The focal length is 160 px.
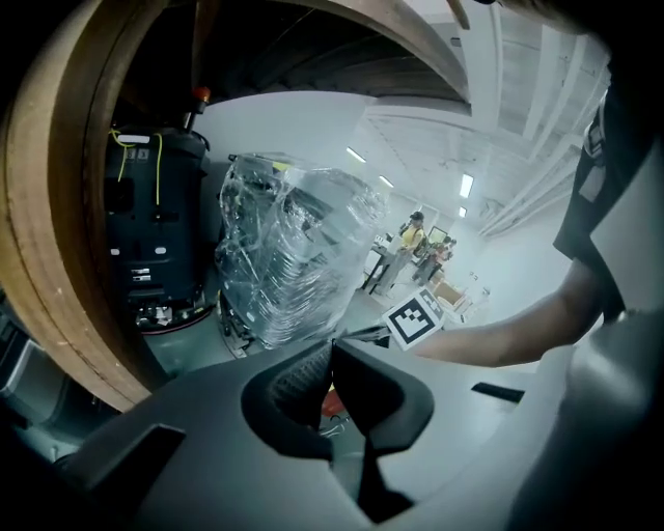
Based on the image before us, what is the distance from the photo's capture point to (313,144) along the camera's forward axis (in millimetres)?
1573

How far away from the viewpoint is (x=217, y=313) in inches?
38.00

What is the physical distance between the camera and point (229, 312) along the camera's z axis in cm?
85.7

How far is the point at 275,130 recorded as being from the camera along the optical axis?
120.6 centimetres

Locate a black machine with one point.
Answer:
(157, 223)

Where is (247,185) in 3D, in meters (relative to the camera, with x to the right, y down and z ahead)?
(-0.301, -0.276, 0.483)

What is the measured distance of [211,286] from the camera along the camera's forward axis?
1087 mm

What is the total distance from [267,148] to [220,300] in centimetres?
143.6

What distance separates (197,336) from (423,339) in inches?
48.29

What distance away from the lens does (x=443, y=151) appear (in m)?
2.18

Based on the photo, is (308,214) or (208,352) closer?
(308,214)

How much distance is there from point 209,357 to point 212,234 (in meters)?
1.24

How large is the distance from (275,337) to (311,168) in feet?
2.31

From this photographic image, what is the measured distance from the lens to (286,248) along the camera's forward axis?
50.0cm

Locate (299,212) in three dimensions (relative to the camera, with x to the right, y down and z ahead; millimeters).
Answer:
(-100, -154, 456)

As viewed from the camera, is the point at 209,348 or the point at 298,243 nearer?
the point at 298,243

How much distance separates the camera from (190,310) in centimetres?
80.6
